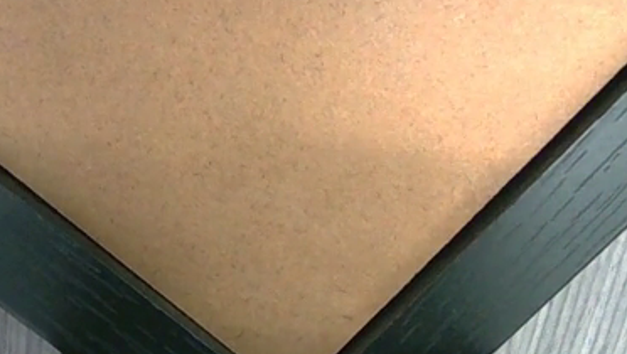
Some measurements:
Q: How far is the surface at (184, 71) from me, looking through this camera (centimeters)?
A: Approximately 11.7 cm.
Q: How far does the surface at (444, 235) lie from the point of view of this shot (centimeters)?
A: Approximately 12.5 cm.
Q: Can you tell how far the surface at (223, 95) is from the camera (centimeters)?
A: Approximately 11.8 cm.
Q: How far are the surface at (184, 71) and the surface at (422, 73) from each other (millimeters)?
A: Approximately 37 mm.
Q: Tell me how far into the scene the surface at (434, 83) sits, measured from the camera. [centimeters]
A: Approximately 11.9 cm.
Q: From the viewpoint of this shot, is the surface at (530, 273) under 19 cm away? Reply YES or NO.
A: YES.
